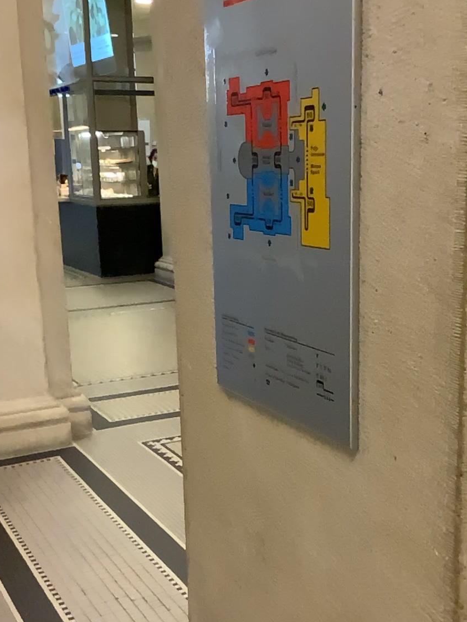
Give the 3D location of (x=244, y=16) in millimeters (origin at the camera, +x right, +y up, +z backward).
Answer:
(16, 439, -1354)

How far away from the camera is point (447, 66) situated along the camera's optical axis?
0.97 metres

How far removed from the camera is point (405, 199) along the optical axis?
41.7 inches

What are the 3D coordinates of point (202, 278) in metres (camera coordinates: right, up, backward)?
(-0.06, 0.06, -1.60)

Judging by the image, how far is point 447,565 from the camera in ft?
3.47

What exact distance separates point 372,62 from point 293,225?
0.88ft

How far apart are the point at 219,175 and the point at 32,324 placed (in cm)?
358

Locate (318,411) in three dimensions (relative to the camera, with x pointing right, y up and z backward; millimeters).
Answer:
(123, -146, -1269)

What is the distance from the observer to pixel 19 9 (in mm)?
4626

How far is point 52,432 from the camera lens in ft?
16.2

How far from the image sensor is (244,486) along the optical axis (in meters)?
1.54

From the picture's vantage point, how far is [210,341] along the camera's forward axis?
1.59 meters

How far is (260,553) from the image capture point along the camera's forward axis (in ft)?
4.95

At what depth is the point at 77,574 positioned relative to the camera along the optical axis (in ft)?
11.1
